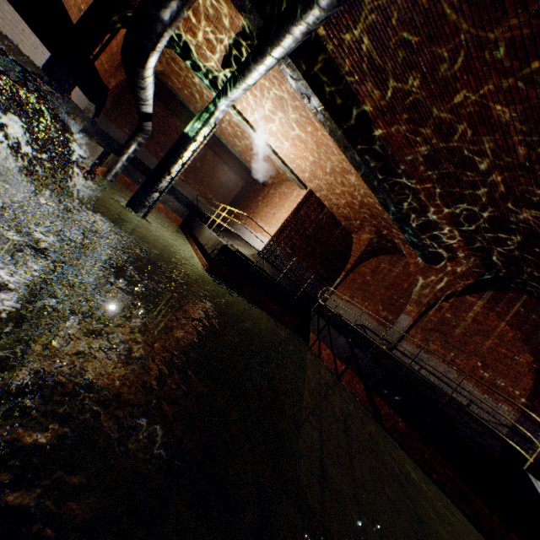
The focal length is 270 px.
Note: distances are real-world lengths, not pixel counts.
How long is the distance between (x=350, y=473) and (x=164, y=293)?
9224 mm

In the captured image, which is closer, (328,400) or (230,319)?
(328,400)

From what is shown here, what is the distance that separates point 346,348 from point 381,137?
22.1ft

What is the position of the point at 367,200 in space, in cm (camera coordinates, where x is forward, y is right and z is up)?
(1045, 377, 269)

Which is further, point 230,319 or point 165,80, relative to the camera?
point 165,80

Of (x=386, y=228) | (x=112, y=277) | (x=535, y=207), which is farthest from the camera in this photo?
(x=112, y=277)

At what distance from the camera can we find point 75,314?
9.30 m

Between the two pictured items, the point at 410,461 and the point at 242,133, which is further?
the point at 242,133

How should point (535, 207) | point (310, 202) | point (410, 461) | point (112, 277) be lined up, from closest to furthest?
point (535, 207)
point (410, 461)
point (310, 202)
point (112, 277)

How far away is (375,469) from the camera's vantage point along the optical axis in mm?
7055

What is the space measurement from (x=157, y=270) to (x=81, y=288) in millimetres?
4663

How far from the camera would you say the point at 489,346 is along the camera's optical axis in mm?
8664

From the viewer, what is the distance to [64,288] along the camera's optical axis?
32.9 feet

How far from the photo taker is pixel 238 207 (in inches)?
747

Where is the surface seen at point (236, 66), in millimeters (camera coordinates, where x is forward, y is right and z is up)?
(8703, -1074, 6568)

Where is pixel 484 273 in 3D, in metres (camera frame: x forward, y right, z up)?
(9.13, 7.26, -0.13)

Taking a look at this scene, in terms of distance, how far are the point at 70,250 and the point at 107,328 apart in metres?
5.56

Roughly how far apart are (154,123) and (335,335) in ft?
57.9

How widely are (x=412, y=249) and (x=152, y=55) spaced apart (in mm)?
10533

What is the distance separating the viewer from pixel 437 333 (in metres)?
9.98

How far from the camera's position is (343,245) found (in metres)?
14.5

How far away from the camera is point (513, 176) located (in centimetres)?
534

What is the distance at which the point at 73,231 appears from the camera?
13.6 meters
